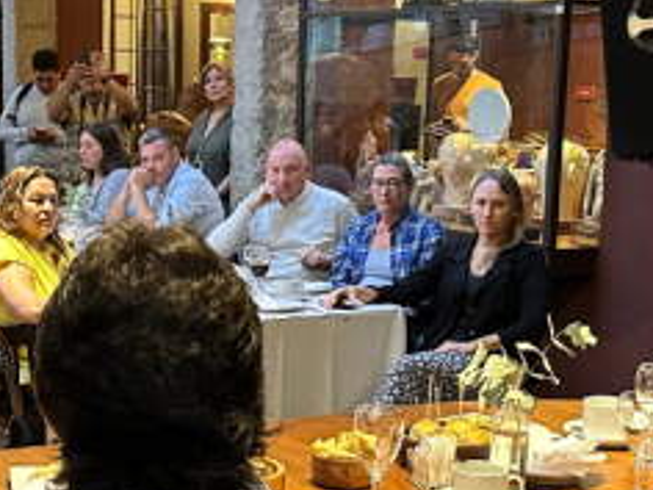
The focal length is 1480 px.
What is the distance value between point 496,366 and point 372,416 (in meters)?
0.36

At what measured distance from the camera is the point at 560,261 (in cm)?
589

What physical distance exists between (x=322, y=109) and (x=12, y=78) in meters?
3.82

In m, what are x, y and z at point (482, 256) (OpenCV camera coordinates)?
(0.55, 0.04, 5.26)

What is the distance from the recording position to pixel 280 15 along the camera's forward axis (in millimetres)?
7335

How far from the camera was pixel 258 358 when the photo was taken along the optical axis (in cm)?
147

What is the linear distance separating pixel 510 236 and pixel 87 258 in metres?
3.88

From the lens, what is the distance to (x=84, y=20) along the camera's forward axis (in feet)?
34.4

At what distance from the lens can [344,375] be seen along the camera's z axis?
5293mm

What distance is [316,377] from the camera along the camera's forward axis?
17.1 ft

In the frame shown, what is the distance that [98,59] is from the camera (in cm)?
966

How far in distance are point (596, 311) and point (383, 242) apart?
36.5 inches

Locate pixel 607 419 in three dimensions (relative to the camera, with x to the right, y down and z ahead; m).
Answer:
(0.56, 0.35, 2.96)

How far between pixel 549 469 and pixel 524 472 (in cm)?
12

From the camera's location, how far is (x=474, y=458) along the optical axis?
2.61 m

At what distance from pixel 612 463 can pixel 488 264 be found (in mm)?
2425

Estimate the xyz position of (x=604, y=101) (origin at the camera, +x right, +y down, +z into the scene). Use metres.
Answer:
(1.07, -0.55, 5.85)

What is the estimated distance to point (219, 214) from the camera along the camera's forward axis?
690 centimetres
